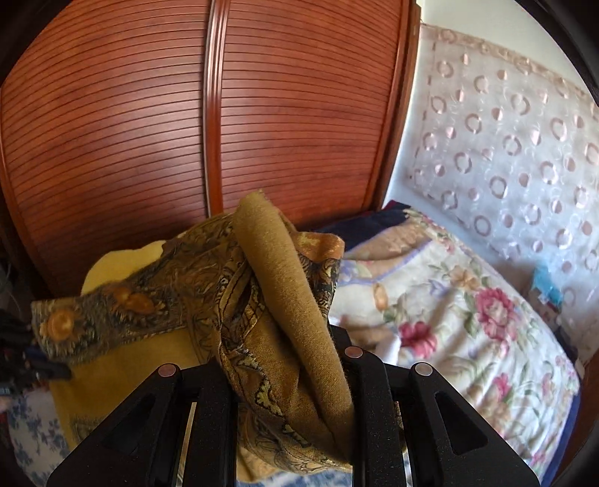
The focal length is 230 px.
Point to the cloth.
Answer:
[285, 299]

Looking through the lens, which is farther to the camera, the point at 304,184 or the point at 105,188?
the point at 304,184

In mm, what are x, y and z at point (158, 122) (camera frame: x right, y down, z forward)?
(-332, -308, 432)

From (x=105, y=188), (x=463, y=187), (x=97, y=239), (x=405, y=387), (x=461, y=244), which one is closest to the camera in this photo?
(x=405, y=387)

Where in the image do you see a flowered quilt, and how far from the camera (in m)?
(449,318), 0.570 m

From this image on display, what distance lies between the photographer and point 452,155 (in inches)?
51.03

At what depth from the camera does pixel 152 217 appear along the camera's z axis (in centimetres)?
56.7

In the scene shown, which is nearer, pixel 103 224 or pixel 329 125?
pixel 103 224

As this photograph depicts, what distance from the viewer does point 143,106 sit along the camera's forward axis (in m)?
0.39

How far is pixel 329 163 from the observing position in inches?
30.34

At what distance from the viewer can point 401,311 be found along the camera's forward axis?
59.4 cm

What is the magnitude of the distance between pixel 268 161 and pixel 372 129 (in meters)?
0.45

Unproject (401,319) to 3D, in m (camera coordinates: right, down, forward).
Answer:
(0.301, 0.199, 0.571)

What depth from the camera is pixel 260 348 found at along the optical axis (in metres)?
0.07

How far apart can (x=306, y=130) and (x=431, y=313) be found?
0.68 meters

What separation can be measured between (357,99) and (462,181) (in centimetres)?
119.3

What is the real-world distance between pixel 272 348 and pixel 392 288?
25.57 inches

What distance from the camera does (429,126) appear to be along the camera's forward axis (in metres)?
1.37

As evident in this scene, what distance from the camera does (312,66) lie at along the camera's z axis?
509 millimetres
